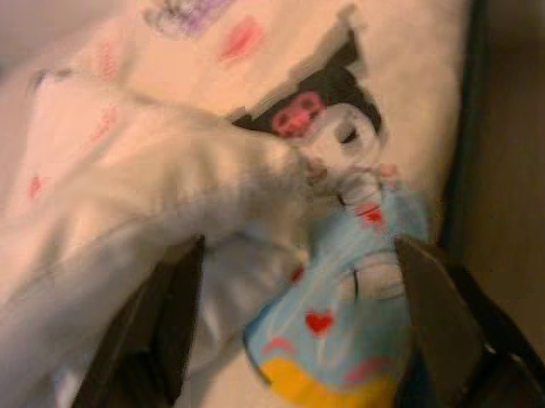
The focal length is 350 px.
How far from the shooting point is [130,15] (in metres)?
0.62

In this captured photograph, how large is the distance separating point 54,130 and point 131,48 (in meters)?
0.24

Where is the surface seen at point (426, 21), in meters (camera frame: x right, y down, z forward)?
(0.117, -0.137, 0.264)

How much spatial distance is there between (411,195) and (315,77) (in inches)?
5.07

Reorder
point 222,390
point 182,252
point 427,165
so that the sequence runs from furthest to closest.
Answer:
point 427,165
point 222,390
point 182,252

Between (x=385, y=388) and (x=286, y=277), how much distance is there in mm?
65

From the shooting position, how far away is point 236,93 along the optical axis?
332mm

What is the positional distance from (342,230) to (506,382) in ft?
0.37

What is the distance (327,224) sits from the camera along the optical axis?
0.18m

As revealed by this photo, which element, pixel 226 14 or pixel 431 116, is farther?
pixel 226 14

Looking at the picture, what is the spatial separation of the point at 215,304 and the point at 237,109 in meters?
0.19

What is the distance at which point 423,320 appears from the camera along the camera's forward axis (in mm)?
92

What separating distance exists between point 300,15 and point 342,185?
0.23 metres

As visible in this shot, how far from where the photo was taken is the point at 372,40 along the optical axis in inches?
10.33

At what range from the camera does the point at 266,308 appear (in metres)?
0.17

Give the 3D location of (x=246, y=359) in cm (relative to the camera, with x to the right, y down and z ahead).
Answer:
(-1.3, 7.5, 16.3)

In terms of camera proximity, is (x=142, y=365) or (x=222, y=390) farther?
(x=222, y=390)

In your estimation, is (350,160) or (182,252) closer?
(182,252)

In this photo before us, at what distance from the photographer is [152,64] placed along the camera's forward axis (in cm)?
50.5

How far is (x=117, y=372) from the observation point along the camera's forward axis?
0.06 m

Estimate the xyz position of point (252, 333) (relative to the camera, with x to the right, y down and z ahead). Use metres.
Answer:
(-0.010, 0.065, 0.168)

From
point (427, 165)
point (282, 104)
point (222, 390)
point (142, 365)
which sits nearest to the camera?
point (142, 365)

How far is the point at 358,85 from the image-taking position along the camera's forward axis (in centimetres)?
24.2
